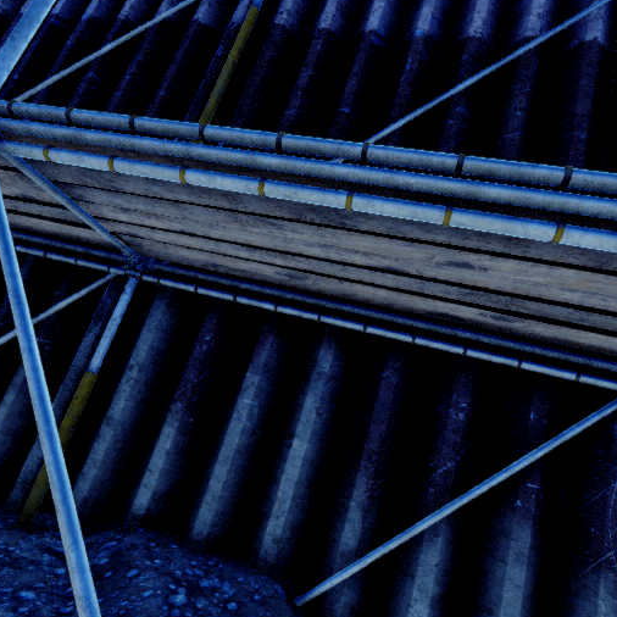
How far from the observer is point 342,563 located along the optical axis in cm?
241

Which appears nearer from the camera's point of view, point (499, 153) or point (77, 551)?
point (77, 551)

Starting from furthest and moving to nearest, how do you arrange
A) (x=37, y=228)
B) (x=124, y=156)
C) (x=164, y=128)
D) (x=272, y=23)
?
(x=272, y=23) → (x=37, y=228) → (x=124, y=156) → (x=164, y=128)

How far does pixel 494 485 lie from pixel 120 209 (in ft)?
9.97

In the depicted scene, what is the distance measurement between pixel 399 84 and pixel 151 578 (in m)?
4.33

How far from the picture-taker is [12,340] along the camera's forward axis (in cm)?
360

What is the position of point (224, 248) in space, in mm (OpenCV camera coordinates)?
(-551, -392, 2633)

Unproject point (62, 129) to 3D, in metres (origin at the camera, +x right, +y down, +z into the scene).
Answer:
(-1.11, -0.80, 1.84)

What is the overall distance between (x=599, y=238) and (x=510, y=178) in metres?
0.35

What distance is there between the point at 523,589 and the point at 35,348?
2.85 metres

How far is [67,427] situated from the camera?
9.63 feet

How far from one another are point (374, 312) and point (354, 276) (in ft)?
1.67

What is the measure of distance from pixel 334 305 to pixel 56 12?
536 cm

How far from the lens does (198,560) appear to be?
8.04ft

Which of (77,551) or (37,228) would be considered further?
(37,228)

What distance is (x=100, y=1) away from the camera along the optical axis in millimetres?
5075

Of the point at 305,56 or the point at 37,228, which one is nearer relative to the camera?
the point at 37,228

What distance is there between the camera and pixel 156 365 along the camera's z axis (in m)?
3.24

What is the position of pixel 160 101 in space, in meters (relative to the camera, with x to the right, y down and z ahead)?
(-1.54, -2.14, 4.25)

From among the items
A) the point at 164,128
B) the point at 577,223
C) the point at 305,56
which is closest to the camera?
the point at 577,223

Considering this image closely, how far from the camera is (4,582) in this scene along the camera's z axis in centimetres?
206

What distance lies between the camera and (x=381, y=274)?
7.59ft

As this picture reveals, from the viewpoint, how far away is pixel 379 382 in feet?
9.18
